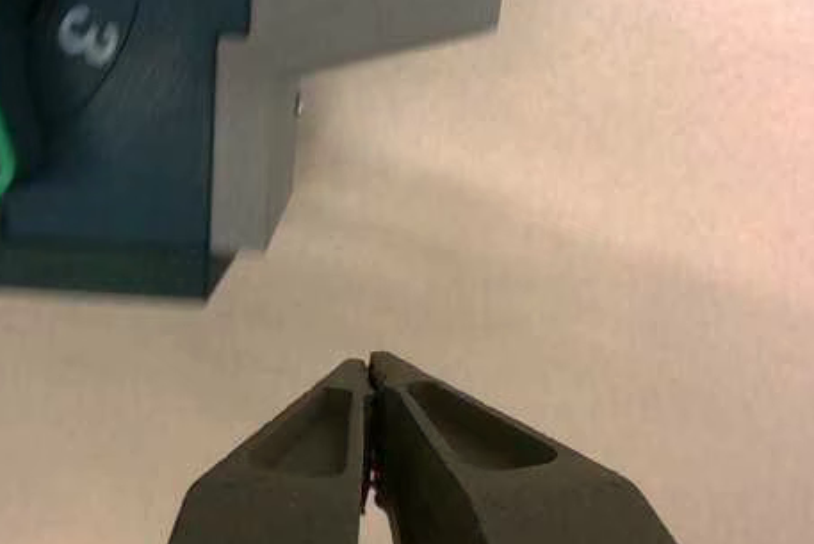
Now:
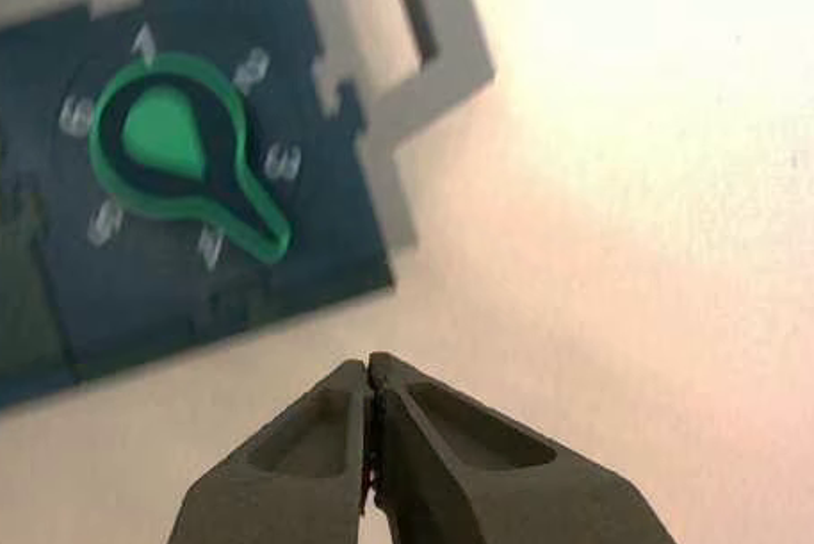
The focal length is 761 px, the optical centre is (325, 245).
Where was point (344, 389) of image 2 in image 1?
on the gripper
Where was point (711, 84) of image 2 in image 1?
out of view
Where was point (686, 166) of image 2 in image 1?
out of view
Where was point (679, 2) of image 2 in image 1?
out of view
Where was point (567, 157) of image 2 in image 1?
out of view
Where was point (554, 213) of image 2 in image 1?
out of view
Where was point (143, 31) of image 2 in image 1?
out of view
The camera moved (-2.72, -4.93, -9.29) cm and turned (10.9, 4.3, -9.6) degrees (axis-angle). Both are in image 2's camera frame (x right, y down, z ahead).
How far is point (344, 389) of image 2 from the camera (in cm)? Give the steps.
In image 1: it moves with the camera, so can't triangulate
Estimated depth ~ 11.7 cm
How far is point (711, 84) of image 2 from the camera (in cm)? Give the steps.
In image 1: out of view, so can't triangulate
Estimated depth ~ 32.0 cm
